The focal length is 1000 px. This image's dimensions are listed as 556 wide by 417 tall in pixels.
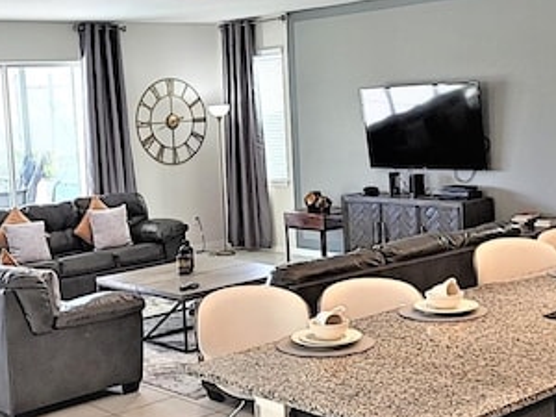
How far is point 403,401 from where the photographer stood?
8.85ft

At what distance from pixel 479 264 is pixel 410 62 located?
459cm

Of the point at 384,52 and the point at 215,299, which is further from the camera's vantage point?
the point at 384,52

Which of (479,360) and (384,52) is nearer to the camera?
(479,360)

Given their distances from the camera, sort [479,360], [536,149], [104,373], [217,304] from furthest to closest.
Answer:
[536,149] → [104,373] → [217,304] → [479,360]

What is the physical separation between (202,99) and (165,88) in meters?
0.52

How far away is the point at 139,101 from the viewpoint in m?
10.7

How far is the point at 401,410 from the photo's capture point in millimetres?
2624

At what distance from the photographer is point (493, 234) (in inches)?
257

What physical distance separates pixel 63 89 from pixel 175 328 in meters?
3.91

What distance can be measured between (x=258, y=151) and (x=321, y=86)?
4.01 ft

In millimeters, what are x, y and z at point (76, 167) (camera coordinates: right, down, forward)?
(-2134, -433, 10531)

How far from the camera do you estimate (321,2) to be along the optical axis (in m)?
9.42

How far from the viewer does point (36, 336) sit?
17.9 feet

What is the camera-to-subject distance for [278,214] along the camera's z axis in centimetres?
1103

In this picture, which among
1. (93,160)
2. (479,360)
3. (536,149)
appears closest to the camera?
(479,360)

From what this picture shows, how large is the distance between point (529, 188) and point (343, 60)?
2.37m

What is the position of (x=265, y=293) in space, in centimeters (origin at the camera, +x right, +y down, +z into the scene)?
(-5, 35, 411)

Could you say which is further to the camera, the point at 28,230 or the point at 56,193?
the point at 56,193

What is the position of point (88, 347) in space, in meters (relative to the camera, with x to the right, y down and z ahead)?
(-1.08, 0.79, 5.67)

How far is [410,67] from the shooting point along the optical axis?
9207 mm

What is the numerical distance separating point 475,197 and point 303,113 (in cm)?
243

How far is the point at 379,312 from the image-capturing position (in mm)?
4100
